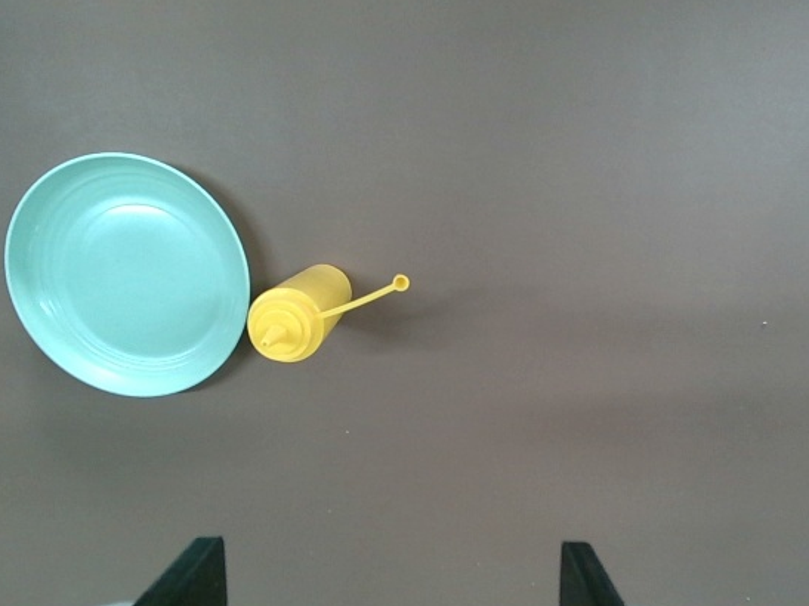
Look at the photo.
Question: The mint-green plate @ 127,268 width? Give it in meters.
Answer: 0.196 meters wide.

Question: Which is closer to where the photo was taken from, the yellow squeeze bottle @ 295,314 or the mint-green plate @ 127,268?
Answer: Closer: the yellow squeeze bottle

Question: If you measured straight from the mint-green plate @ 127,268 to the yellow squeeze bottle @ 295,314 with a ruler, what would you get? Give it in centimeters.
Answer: It comes to 22.5 centimeters.

